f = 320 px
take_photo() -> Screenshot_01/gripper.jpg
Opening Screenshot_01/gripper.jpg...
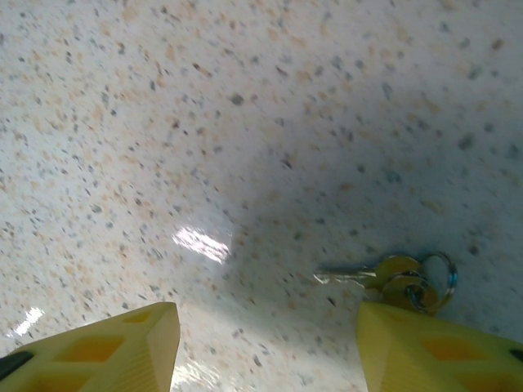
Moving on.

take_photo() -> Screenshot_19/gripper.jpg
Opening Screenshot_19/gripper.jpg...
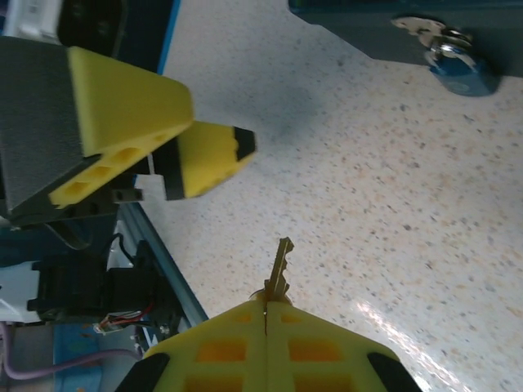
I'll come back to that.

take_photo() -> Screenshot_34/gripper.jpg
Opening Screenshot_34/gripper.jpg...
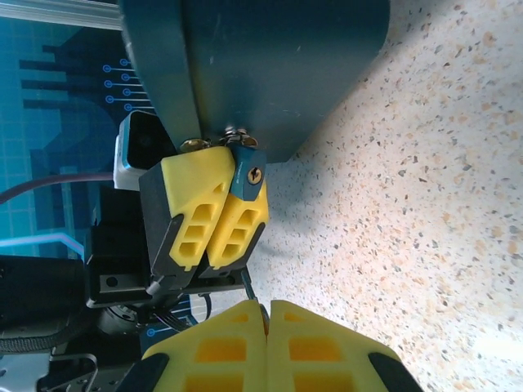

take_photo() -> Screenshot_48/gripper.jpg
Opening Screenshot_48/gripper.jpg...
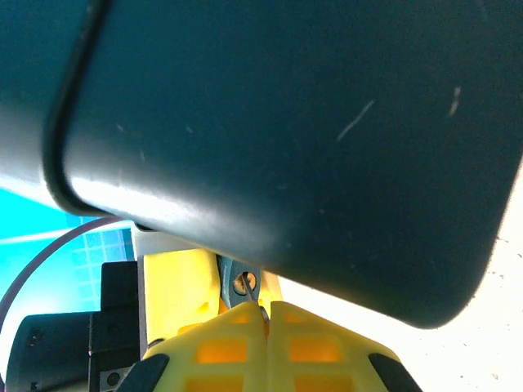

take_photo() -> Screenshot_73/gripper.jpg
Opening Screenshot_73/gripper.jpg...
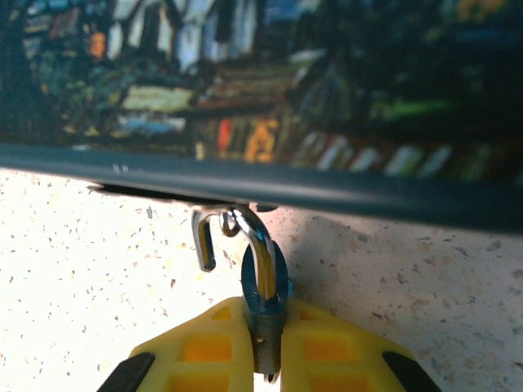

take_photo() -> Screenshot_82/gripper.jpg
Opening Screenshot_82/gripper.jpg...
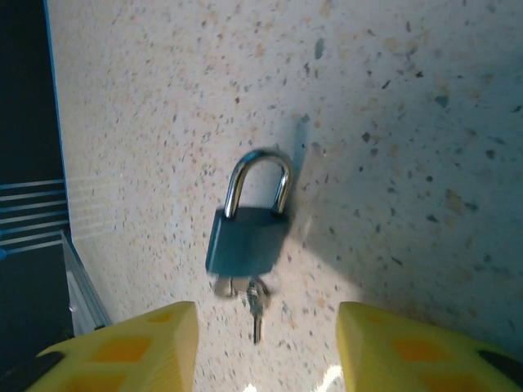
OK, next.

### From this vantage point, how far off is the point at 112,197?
about 27.3 cm

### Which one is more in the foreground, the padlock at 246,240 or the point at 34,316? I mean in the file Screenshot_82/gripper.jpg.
the padlock at 246,240

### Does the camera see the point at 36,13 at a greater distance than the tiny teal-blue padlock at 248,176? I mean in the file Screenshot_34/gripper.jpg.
yes

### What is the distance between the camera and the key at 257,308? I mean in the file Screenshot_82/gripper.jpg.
about 13.2 cm

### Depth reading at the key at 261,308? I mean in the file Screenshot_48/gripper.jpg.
about 8.5 cm

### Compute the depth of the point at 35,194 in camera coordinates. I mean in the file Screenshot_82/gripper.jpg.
about 48.1 cm

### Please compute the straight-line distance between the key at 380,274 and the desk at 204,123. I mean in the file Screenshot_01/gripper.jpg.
about 7.0 cm

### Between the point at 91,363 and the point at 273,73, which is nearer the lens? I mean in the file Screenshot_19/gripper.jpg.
the point at 273,73

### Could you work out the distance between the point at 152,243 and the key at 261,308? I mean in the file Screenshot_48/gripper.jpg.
about 12.3 cm

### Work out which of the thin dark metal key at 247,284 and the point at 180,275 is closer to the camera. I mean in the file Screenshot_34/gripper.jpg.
the point at 180,275

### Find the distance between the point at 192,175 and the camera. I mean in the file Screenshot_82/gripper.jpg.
about 16.0 cm

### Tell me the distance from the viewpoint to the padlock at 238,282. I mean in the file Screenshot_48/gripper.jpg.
about 11.5 cm

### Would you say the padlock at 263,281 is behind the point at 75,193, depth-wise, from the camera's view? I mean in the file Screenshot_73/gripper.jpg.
no

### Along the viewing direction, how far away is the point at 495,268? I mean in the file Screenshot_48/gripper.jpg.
about 14.0 cm

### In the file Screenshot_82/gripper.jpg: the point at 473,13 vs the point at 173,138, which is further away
the point at 173,138

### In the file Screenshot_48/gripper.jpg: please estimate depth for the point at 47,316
about 21.8 cm

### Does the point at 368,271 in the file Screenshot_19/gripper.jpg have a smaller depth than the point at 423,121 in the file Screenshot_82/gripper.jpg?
no

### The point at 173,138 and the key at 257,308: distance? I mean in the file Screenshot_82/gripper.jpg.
about 9.7 cm

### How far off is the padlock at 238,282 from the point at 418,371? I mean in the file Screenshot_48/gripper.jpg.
about 16.1 cm

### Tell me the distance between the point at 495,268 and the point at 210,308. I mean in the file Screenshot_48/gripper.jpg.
about 12.4 cm

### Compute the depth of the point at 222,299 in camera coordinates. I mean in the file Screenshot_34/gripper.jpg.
about 47.2 cm

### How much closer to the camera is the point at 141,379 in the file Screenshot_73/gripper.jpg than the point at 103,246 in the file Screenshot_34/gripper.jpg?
12.1 cm

